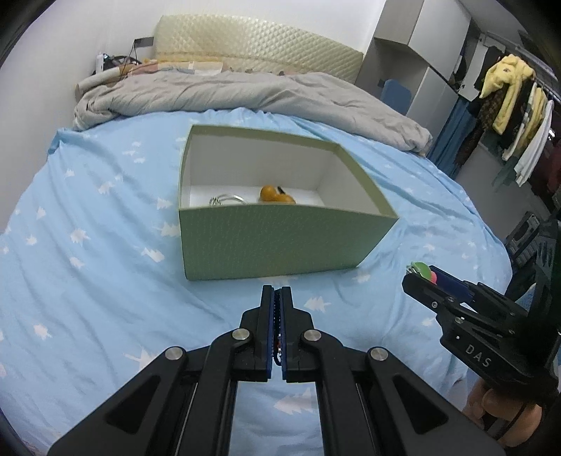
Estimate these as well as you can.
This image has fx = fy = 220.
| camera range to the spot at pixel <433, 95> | 1337mm |
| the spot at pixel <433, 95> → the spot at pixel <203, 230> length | 2401mm |
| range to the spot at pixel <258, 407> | 156mm |
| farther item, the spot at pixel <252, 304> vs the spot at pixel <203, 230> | the spot at pixel <252, 304> |
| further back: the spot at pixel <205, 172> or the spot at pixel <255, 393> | the spot at pixel <205, 172> |
